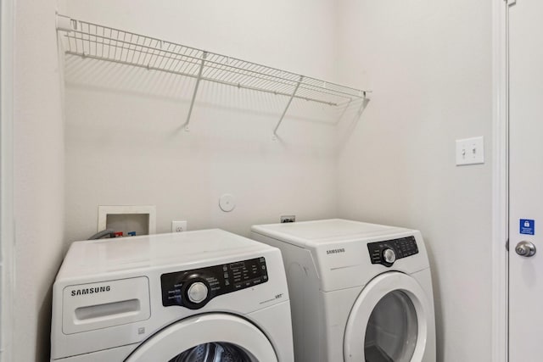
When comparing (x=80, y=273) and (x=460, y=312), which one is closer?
(x=80, y=273)

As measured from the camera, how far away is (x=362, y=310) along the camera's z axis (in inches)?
41.3

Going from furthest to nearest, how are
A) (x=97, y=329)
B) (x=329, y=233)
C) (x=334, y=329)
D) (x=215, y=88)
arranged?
(x=215, y=88) > (x=329, y=233) > (x=334, y=329) > (x=97, y=329)

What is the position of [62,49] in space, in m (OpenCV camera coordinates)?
(-0.83, -0.52, 1.10)

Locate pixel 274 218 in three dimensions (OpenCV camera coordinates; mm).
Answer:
(19, 236, 1747)

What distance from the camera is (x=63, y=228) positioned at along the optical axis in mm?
1138

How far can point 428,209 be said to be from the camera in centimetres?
141

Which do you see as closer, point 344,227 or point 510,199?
point 510,199

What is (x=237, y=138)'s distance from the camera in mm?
1643

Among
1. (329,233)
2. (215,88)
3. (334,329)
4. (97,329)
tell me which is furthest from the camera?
(215,88)

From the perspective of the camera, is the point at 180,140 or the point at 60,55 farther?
the point at 180,140

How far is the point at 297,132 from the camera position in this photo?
6.14 feet

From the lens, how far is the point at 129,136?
135 cm

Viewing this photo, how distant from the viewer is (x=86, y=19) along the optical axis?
49.9 inches

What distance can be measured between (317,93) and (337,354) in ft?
5.06

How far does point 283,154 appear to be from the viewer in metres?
1.80

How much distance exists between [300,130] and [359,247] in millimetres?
998

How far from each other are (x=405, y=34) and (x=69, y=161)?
183 centimetres

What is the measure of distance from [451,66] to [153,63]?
1.47 m

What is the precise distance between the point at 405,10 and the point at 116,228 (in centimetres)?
192

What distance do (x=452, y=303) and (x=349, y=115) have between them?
123 cm

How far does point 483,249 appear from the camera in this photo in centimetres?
120

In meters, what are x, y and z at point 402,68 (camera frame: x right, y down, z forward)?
(0.74, -0.63, 1.55)
